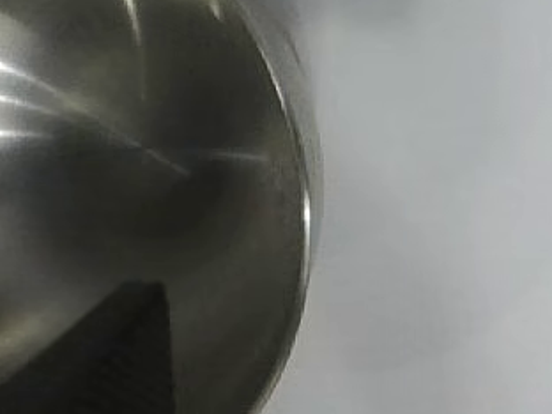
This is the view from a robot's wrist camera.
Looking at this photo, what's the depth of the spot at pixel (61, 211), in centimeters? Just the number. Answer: 35
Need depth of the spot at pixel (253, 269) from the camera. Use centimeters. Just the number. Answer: 32
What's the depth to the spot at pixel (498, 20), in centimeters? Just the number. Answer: 31
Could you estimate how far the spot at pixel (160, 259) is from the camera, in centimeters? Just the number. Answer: 34
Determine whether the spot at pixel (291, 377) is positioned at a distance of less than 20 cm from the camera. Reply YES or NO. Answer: NO.
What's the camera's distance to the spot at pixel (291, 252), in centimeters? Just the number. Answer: 31
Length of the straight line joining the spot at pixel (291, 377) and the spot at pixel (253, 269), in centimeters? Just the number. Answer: 5
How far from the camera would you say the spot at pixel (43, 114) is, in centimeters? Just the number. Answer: 34
